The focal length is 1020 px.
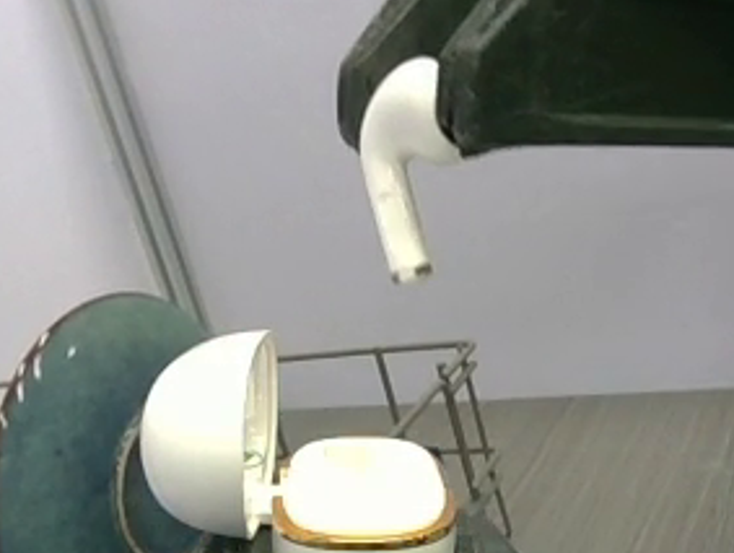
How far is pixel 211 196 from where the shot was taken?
1.015 meters

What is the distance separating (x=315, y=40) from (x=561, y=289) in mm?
301

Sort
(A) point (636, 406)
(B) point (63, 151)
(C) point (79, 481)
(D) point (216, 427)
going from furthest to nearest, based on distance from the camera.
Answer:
1. (B) point (63, 151)
2. (A) point (636, 406)
3. (C) point (79, 481)
4. (D) point (216, 427)

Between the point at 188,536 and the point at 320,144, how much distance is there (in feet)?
1.547

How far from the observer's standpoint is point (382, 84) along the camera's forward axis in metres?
0.151

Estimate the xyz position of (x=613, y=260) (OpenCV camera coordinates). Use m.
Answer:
(0.202, -0.011, 0.838)

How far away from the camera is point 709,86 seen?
17.1cm

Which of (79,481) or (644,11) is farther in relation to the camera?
(79,481)

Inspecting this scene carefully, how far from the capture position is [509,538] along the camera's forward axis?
26.02 inches

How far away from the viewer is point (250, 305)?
1.035m

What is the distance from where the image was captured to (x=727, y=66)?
17.4 centimetres

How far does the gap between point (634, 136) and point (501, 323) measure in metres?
0.751

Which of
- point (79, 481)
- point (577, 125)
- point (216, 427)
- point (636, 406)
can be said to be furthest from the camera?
point (636, 406)

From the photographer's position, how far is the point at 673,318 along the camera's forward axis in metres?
0.827

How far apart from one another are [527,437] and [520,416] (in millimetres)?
41

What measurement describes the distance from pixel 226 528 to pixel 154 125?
94.1cm

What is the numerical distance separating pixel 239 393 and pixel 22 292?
0.838 m

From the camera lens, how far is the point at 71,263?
0.961m

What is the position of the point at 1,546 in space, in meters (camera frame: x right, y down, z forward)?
(-0.170, 0.125, 0.463)

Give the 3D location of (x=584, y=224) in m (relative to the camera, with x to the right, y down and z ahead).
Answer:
(0.178, -0.041, 0.840)

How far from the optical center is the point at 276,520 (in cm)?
11.7

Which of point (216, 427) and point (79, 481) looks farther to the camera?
point (79, 481)

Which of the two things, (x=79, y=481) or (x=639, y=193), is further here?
(x=639, y=193)
